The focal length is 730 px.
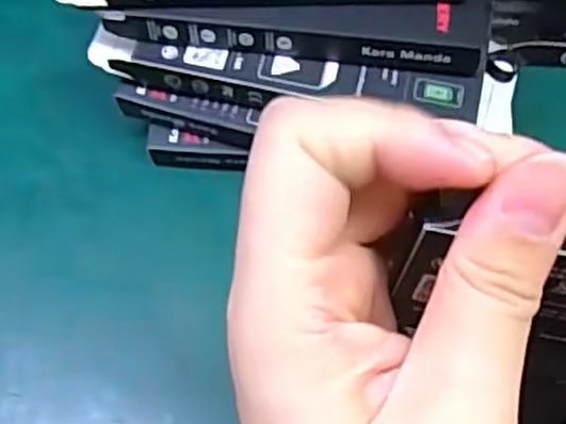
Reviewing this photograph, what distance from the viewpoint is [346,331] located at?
5.52 inches

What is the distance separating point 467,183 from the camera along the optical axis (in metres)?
0.143

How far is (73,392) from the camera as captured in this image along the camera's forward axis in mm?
273

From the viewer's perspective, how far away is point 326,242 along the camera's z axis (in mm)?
144

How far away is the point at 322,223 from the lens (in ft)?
0.463

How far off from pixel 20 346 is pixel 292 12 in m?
0.165

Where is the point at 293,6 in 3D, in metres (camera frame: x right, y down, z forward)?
(0.004, -0.075, 0.280)

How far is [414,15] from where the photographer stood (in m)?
0.280

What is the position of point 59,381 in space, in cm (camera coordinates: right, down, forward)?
(-8.6, 6.6, 27.5)

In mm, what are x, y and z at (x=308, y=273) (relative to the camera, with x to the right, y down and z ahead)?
(5, 12, 139)

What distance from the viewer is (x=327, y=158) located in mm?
141

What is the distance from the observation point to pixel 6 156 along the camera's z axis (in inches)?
12.49

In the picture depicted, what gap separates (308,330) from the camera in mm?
137

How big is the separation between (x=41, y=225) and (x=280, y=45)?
122mm
